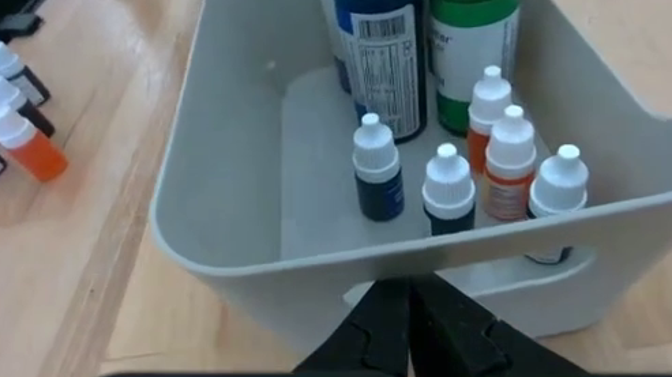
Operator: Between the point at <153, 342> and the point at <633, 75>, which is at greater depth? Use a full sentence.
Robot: In this photo, of the point at <153, 342> and the point at <633, 75>, the more distant one is the point at <633, 75>.
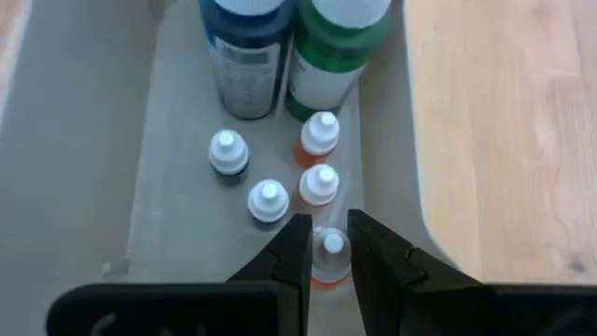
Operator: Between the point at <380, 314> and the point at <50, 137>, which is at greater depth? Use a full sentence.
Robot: In this photo, of the point at <380, 314> and the point at <50, 137>, the more distant one is the point at <50, 137>.
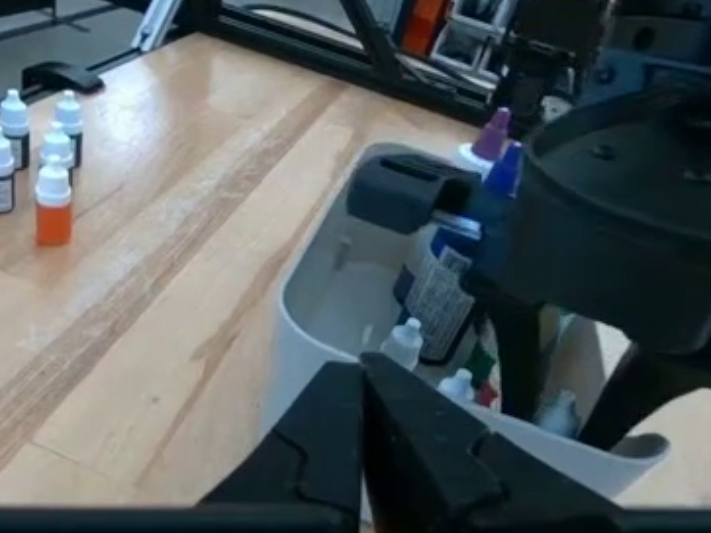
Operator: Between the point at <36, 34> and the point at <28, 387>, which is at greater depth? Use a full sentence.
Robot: In this photo, of the point at <36, 34> and the point at <28, 387>, the more distant one is the point at <36, 34>.
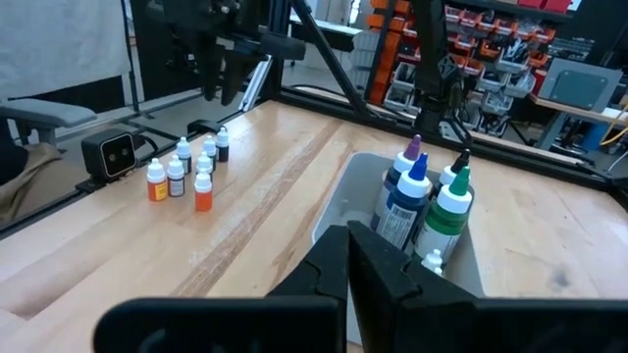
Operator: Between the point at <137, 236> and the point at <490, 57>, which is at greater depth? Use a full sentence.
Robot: In this photo, of the point at <137, 236> and the point at <490, 57>, the more distant one is the point at <490, 57>.
